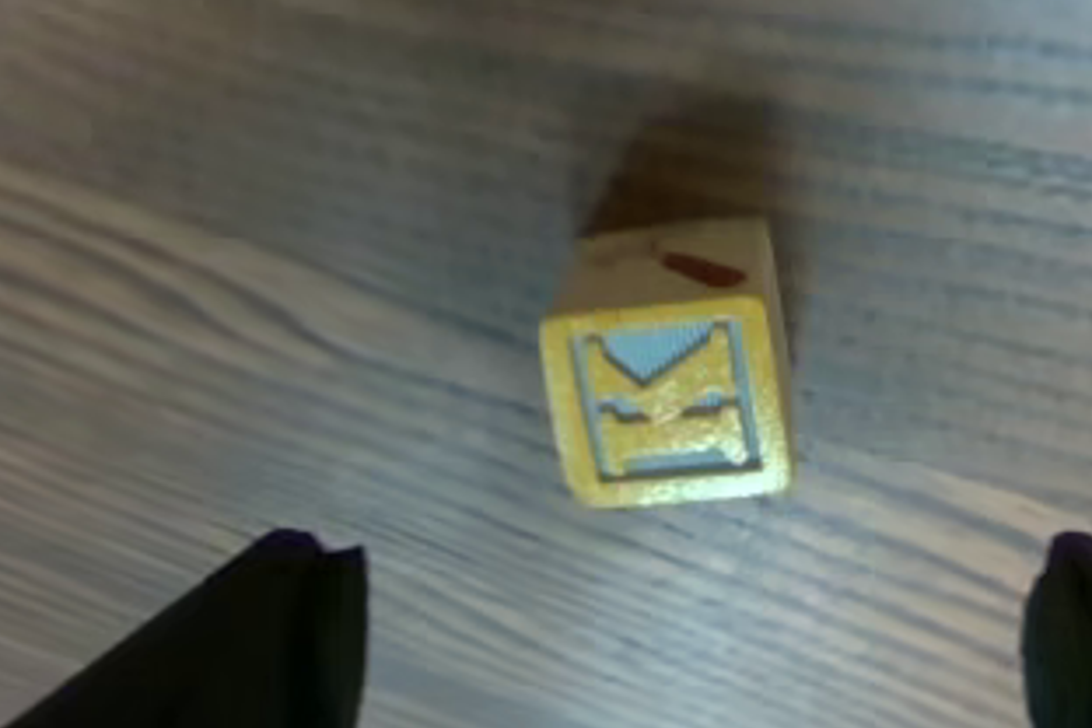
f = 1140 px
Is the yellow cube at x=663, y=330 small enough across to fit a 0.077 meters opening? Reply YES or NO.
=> YES
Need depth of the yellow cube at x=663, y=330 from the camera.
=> 14.6 centimeters
